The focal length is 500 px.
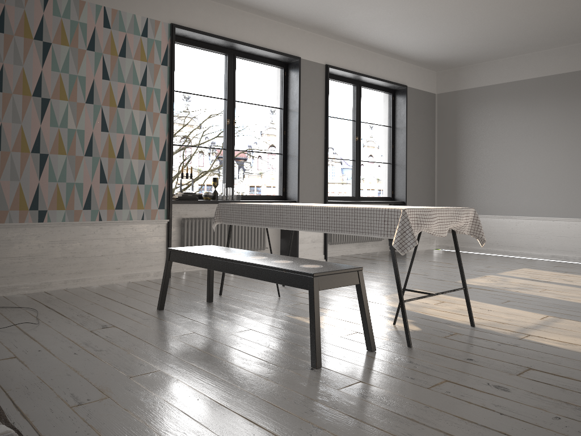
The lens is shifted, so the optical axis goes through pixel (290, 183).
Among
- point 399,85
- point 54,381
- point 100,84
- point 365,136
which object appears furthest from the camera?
point 365,136

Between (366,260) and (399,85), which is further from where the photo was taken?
(399,85)

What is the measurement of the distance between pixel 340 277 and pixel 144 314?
1621mm

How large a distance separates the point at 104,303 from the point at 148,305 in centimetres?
36

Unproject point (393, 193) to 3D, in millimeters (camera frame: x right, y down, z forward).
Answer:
(1650, 163, 8042)

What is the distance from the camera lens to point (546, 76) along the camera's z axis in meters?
7.21

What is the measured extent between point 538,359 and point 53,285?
12.5ft

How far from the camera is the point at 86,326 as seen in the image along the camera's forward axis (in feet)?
10.6

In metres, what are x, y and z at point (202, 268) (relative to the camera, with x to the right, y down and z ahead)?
(-1.00, 0.97, 5.74)

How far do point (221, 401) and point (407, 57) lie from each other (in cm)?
663

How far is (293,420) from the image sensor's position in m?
1.89

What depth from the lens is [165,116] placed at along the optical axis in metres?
5.16

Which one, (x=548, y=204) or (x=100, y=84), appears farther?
(x=548, y=204)

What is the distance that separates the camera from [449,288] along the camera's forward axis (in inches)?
186

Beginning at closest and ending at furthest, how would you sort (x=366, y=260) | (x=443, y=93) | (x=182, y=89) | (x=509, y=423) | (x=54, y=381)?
(x=509, y=423), (x=54, y=381), (x=366, y=260), (x=443, y=93), (x=182, y=89)

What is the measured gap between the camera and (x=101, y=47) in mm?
4727

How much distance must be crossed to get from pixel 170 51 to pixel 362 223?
3.16m

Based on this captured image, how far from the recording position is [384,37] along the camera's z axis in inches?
265

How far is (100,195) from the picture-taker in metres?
4.70

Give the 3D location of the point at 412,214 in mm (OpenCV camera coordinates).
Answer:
(700, 176, 2886)

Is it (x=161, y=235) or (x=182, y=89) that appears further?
(x=182, y=89)

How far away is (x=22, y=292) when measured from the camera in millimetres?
4229

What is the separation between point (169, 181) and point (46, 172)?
1.18m
